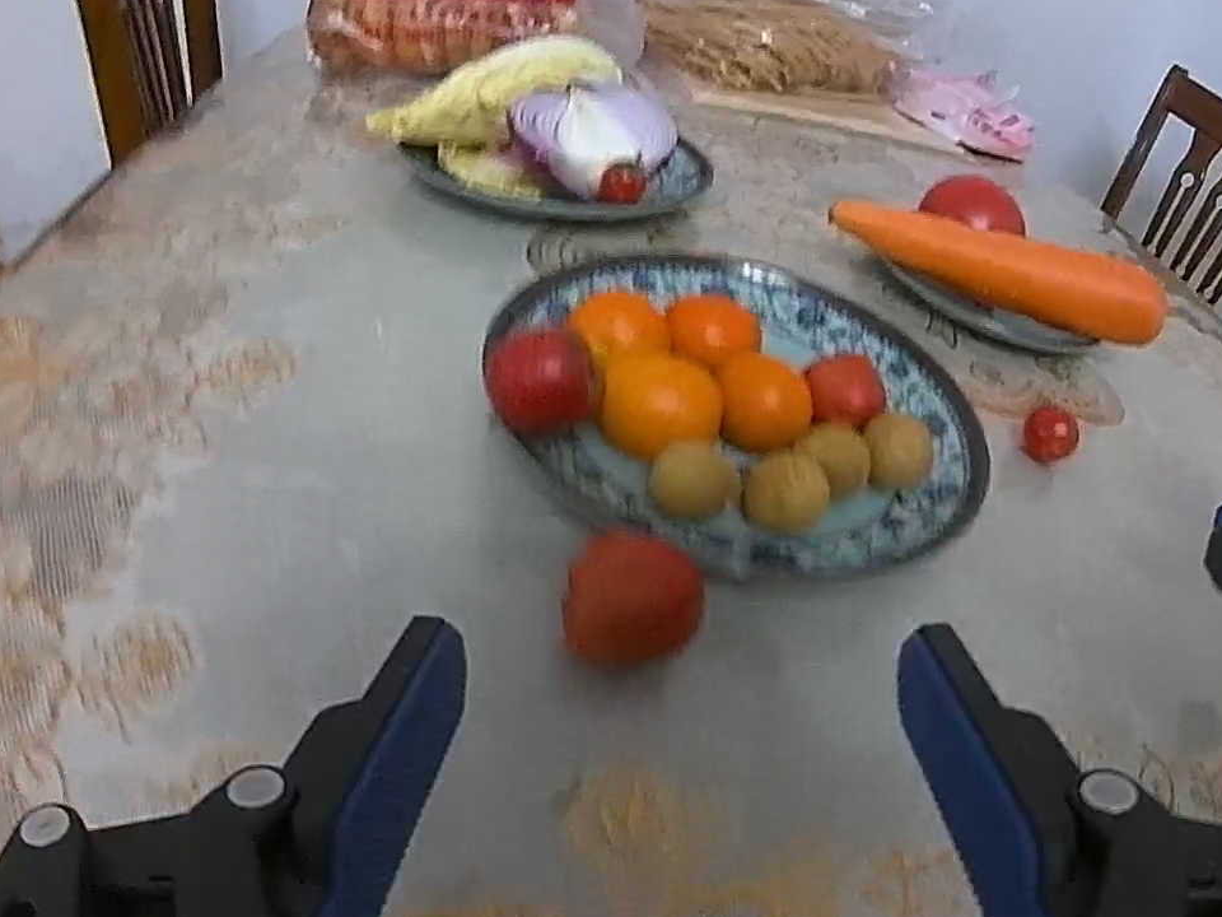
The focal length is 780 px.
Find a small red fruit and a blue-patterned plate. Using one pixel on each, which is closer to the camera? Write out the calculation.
Small red fruit: pixel (542, 383), depth ≈ 20.4 cm
Blue-patterned plate: pixel (875, 527), depth ≈ 23.3 cm
Compare the depths: 20.4 < 23.3
Answer: small red fruit
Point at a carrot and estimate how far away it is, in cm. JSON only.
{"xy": [1080, 292], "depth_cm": 34.4}
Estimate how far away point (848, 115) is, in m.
0.676
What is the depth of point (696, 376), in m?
0.230
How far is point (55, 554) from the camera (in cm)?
16.5
